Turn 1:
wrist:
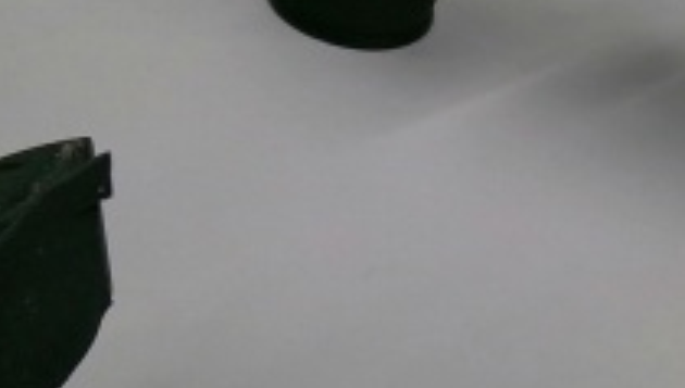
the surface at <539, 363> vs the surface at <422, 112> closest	the surface at <539, 363>
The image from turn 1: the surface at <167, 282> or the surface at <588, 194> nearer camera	the surface at <167, 282>
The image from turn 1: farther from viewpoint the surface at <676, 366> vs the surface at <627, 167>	the surface at <627, 167>
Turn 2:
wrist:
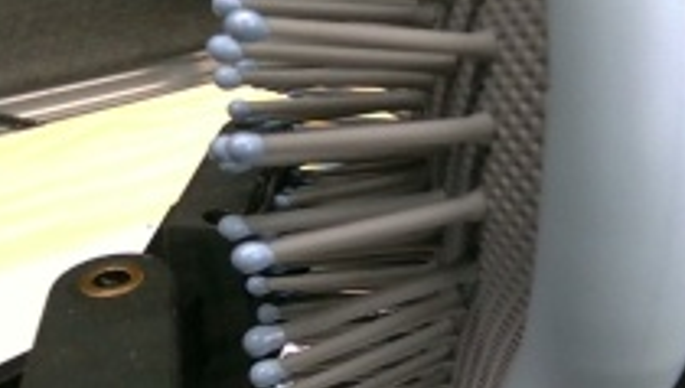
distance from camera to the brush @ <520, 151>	7 centimeters
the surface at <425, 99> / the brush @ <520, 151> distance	2 centimeters
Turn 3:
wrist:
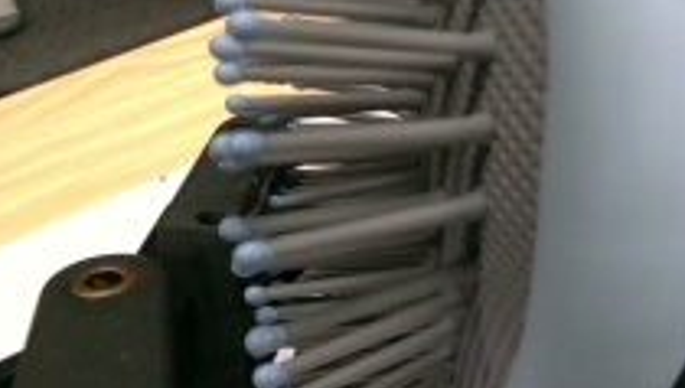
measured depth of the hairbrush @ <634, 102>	5 centimeters
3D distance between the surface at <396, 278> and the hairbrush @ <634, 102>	4 centimeters
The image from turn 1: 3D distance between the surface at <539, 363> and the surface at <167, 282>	12 centimeters
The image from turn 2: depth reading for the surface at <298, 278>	8 centimeters
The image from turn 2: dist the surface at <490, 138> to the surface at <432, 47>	1 centimeter
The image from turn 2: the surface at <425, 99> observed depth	8 centimeters
